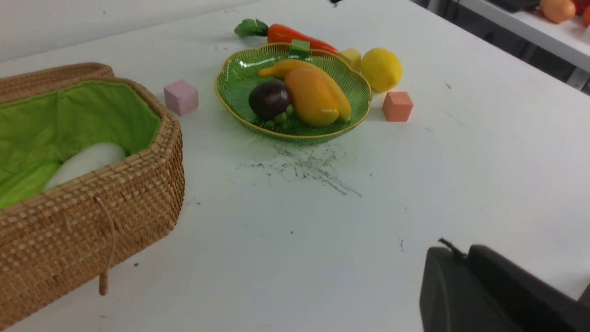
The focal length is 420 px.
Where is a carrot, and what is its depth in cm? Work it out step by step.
Location: (279, 33)
Endpoints: (238, 25), (333, 47)
Size in the image = sqrt((333 - 238)**2 + (47 - 25)**2) = 98 px
Actual size ~ 18.1 cm
Distance = focal length * actual size / size in the image = 420 * 18.1 / 98 = 77.6 cm
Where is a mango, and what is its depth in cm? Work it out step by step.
Location: (312, 98)
Endpoints: (296, 69), (325, 126)
Size in the image = sqrt((325 - 296)**2 + (126 - 69)**2) = 64 px
Actual size ~ 10.1 cm
Distance = focal length * actual size / size in the image = 420 * 10.1 / 64 = 66.3 cm
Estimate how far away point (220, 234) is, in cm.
48.9
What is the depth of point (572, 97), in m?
0.83
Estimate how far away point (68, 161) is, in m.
0.46
